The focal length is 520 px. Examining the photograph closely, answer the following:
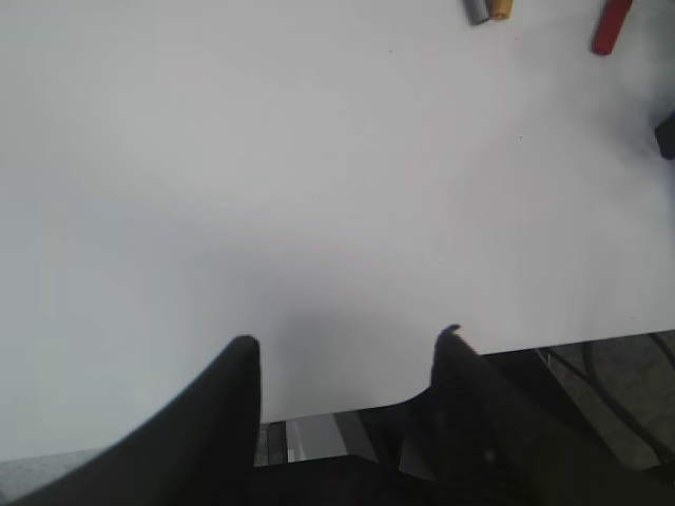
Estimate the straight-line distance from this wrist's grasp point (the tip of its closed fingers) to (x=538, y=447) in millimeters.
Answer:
53

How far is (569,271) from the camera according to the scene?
0.349 m

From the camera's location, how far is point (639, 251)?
35.7cm

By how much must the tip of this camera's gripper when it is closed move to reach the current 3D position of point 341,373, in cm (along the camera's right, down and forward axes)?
(0.0, 5.5, 20.8)

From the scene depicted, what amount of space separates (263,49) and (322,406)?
0.723 feet

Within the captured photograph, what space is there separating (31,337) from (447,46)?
299 mm

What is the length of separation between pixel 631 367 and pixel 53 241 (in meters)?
1.355

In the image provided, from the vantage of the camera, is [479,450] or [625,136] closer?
[479,450]

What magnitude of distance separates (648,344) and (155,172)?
1.336 m

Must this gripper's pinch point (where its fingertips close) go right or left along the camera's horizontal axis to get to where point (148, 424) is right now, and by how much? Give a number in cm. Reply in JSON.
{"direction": "left", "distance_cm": 3.2}

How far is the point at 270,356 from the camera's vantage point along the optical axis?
319 millimetres

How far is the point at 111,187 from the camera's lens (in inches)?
11.64

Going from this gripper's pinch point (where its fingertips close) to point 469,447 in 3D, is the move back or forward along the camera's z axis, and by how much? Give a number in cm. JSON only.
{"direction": "back", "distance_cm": 2.8}

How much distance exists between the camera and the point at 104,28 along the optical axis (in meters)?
0.288

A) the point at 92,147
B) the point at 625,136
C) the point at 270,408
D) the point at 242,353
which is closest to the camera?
the point at 242,353

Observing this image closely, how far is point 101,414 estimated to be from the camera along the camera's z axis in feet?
1.004

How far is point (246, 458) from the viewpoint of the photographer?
0.106 m

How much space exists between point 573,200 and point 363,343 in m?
0.168

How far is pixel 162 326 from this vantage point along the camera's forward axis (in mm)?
307

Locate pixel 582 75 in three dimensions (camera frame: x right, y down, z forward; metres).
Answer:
(0.159, -0.105, 0.340)

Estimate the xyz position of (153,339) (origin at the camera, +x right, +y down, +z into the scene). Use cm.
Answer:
(-10.8, 6.1, 30.7)

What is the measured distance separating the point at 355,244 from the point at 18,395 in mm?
212

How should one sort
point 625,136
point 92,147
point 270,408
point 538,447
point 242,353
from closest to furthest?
1. point 538,447
2. point 242,353
3. point 92,147
4. point 270,408
5. point 625,136

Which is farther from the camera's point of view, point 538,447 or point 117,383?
point 117,383

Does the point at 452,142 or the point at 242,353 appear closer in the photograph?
the point at 242,353

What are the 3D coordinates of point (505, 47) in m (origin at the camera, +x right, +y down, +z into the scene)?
(0.106, -0.119, 0.329)

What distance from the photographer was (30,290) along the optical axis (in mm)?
293
